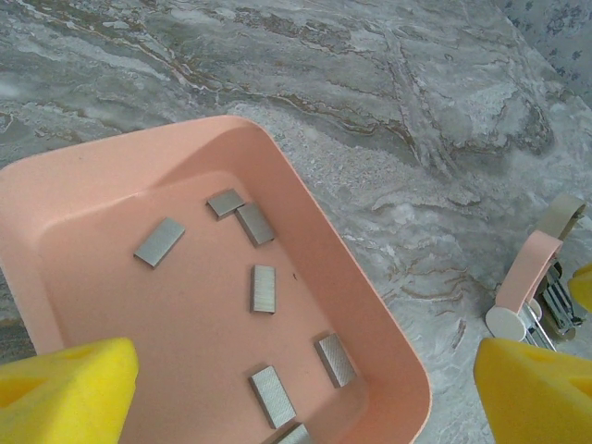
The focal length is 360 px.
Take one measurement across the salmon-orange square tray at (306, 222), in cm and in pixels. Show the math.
Real size ≈ 15.4 cm
Edge pixels: (7, 279), (367, 279)
Size in the image = 367 - 7 = 360 px
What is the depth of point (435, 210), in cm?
29.2
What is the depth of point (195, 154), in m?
0.20
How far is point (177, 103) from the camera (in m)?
0.24
